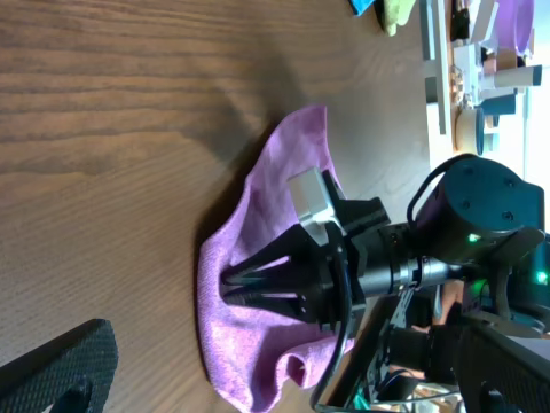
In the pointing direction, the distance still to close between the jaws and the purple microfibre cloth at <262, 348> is 193mm.
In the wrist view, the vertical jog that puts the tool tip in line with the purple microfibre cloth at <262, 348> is 209mm down.
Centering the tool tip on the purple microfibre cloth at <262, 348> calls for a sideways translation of 19mm left.
